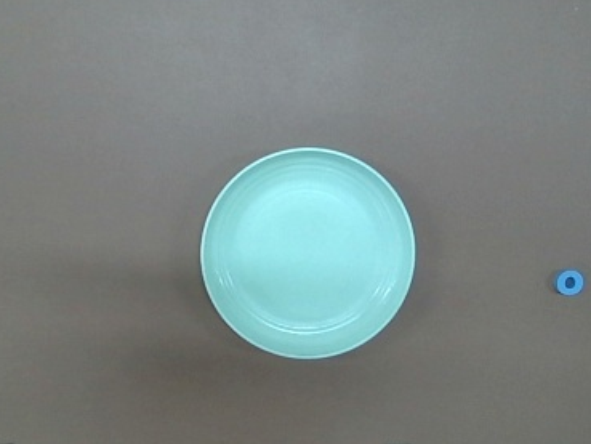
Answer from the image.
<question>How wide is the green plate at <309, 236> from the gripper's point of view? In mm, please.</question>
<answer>197 mm.</answer>
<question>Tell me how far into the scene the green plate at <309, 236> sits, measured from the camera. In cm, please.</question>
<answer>59.1 cm.</answer>
